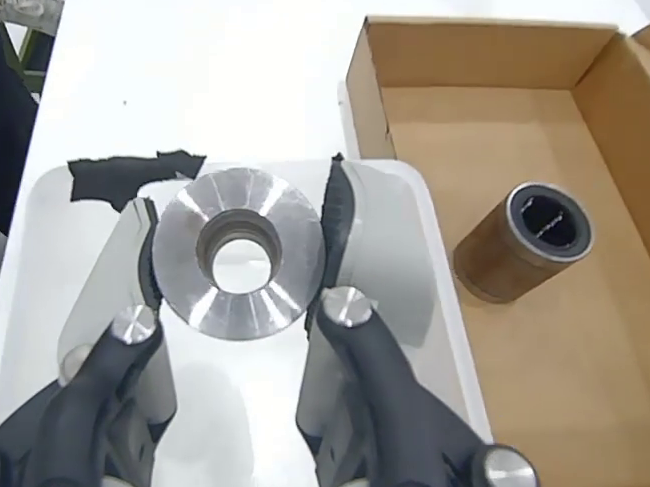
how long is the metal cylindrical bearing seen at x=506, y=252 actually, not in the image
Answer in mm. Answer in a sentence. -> In the real world, the longest dimension of the metal cylindrical bearing seen at x=506, y=252 is about 82 millimetres.
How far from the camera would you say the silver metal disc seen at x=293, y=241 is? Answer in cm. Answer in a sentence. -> From the lens, the silver metal disc seen at x=293, y=241 is about 11.3 centimetres away.
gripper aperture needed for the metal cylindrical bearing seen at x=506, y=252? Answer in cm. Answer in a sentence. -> To fit around the metal cylindrical bearing seen at x=506, y=252, the fingers should spread 4.8 centimetres.
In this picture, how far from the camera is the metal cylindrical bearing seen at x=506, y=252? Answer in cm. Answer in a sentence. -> In this image, the depth of the metal cylindrical bearing seen at x=506, y=252 is roughly 26.8 centimetres.
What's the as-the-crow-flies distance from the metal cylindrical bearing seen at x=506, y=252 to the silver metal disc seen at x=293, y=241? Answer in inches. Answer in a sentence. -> The direct distance between the metal cylindrical bearing seen at x=506, y=252 and the silver metal disc seen at x=293, y=241 works out to 8.1 inches.
